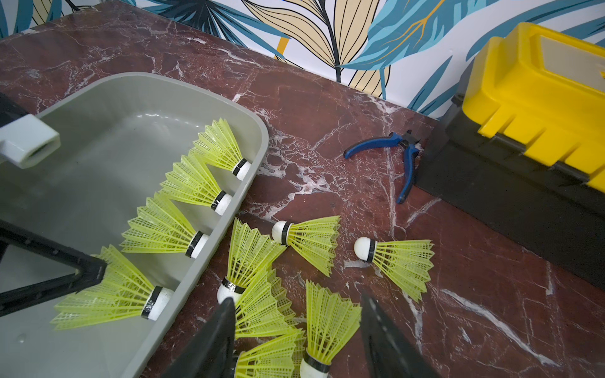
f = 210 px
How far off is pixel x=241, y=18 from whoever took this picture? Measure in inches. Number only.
19.2

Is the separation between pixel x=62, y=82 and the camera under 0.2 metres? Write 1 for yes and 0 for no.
0

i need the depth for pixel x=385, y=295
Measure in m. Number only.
0.249

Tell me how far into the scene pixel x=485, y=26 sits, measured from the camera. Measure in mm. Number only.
352

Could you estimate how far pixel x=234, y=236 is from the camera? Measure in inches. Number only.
8.6

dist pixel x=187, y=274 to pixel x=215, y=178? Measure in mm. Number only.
146

